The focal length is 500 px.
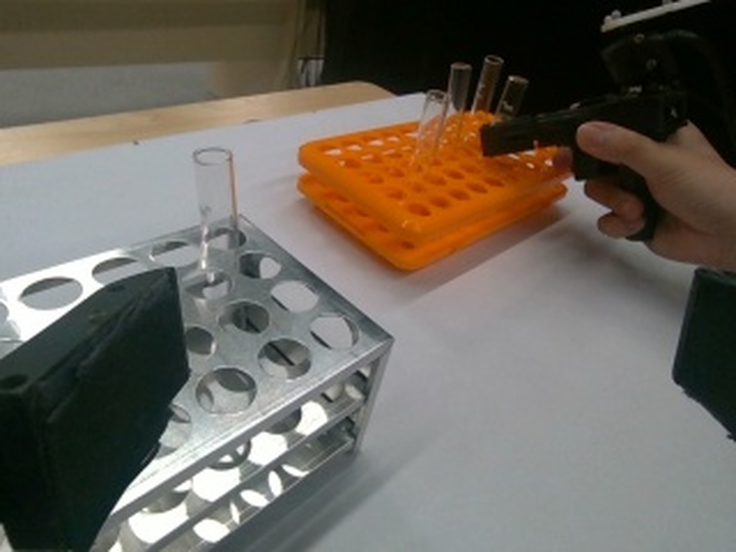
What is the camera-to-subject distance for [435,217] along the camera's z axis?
32.2cm

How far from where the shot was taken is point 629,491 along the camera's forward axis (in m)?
0.243

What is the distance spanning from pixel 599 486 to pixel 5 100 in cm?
169.0

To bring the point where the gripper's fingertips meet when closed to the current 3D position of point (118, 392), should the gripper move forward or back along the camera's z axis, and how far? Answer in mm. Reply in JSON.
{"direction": "back", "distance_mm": 42}

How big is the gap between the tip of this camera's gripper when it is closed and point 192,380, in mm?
88

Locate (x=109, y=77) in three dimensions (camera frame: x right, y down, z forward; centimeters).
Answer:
(-78.9, -60.8, 152.8)

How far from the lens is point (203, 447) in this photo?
0.465ft

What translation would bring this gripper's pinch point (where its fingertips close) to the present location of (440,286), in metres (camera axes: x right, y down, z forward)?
(0.039, 0.005, 0.236)

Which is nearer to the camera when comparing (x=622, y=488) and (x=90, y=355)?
(x=90, y=355)

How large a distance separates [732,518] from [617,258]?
0.228 m

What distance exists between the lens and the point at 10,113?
4.594 ft

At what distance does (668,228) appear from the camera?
0.365 meters

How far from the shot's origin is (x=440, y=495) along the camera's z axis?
0.733 feet

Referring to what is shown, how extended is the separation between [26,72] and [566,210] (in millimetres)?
1512

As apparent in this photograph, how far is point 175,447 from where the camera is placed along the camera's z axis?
0.461ft

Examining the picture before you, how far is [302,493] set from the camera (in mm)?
212

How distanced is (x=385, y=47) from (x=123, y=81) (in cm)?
82.3

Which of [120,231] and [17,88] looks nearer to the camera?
[120,231]

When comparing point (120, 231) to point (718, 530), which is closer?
point (718, 530)

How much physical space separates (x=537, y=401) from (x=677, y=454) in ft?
0.258

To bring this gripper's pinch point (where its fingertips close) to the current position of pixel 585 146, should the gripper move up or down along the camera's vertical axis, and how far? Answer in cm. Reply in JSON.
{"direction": "up", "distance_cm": 9.1}

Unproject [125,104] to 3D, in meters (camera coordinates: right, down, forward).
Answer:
(-0.778, -0.550, 1.608)

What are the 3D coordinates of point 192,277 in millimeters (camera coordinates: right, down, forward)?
(-68, 0, 196)

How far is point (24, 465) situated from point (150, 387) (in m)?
0.022

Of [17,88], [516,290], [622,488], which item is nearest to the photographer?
[622,488]

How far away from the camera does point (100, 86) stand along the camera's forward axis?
4.988 ft

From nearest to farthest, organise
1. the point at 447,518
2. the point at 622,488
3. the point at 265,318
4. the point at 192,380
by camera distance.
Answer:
1. the point at 192,380
2. the point at 265,318
3. the point at 447,518
4. the point at 622,488
